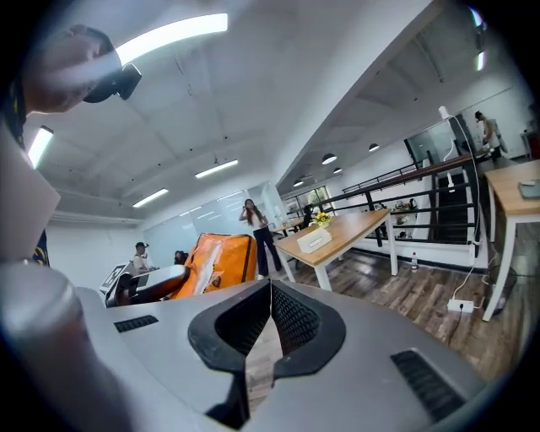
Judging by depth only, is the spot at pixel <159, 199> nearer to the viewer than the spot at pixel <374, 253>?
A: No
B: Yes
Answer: A
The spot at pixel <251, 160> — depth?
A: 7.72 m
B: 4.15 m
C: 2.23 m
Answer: B
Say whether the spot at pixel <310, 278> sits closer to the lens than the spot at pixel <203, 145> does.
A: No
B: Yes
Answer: B
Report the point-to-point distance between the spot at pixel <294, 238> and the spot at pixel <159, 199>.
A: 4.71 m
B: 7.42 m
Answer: A
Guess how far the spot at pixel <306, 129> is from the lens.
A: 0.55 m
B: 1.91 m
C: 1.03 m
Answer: B
